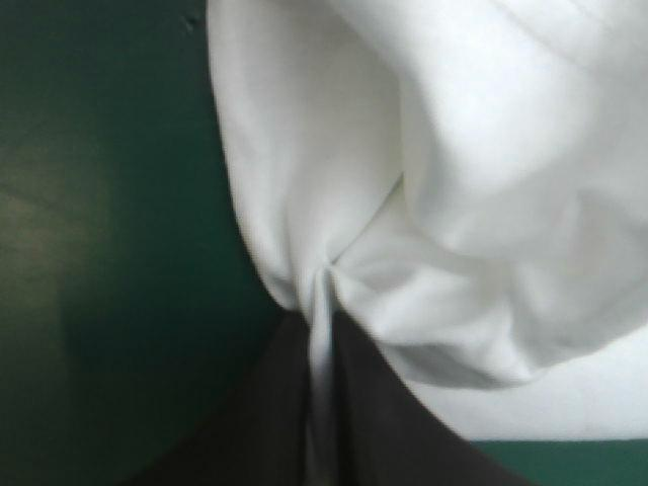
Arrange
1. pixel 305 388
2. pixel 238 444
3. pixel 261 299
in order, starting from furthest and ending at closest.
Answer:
pixel 261 299 > pixel 305 388 > pixel 238 444

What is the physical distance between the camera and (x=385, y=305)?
10.8 cm

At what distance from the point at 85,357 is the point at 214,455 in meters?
0.066

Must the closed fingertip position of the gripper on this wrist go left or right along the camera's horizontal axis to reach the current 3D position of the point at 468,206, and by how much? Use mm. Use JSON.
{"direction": "right", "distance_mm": 30}

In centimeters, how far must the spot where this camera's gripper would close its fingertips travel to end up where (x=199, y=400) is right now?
3.3

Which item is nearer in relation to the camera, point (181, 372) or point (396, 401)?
point (396, 401)

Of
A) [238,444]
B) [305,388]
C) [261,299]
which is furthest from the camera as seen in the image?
[261,299]

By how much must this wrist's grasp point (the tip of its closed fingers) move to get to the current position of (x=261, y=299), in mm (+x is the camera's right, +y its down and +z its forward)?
(-15, -12, -1)

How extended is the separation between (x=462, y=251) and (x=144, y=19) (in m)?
0.083

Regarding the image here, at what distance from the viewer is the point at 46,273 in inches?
4.37

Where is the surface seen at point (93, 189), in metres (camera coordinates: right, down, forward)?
(-0.048, -0.006, 0.108)

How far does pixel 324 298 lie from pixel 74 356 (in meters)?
0.060

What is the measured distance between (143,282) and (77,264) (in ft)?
0.047

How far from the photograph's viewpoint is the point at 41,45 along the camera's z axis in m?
0.102

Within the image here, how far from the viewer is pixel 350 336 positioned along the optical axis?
0.102m

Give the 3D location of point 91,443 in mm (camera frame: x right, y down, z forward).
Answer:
(-55, 54, 121)

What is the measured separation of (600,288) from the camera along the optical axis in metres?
0.113

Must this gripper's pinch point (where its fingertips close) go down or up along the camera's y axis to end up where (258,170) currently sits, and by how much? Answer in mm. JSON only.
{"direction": "up", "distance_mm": 42}

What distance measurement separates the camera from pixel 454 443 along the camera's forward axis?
68 mm

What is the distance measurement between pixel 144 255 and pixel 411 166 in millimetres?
62

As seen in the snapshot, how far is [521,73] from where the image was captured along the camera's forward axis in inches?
4.09

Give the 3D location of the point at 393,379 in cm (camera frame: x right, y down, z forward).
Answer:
(1.3, 2.8, 8.7)

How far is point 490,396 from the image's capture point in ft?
0.396

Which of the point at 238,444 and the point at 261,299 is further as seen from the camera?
the point at 261,299

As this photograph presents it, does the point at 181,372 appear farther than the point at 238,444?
Yes

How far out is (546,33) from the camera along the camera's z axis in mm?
103

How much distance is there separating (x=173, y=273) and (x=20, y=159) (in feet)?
0.129
